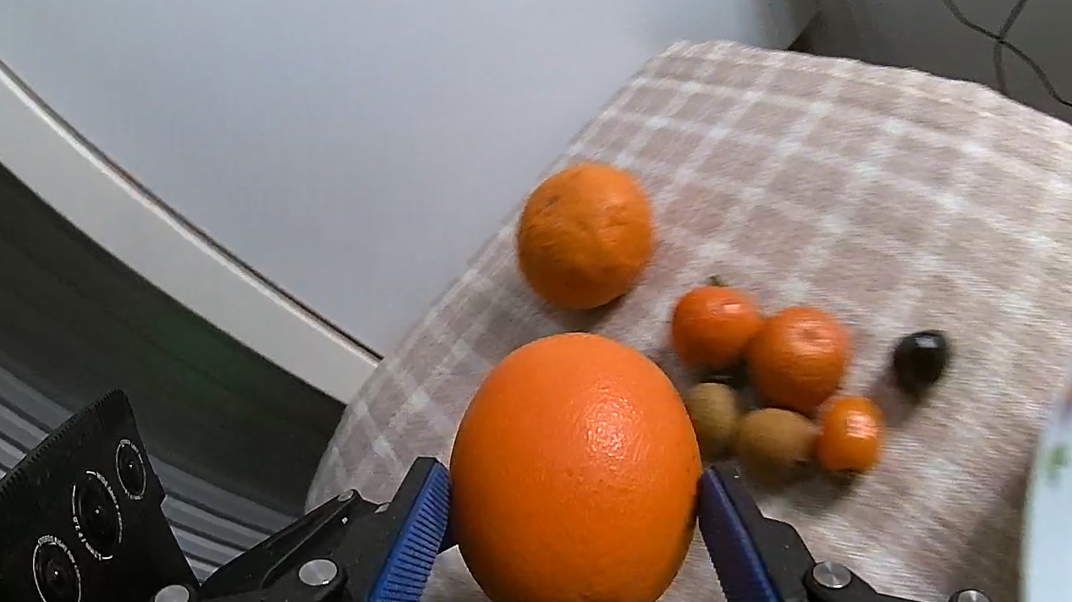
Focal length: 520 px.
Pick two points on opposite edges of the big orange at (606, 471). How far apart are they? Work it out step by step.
Actual span ≈ 5.7 cm
Edges: (452, 495), (699, 458)
Span in the image = √((699 - 452)² + (495 - 458)²) = 250 px
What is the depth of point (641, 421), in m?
0.110
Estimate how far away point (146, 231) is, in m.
0.221
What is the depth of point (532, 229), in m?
0.240
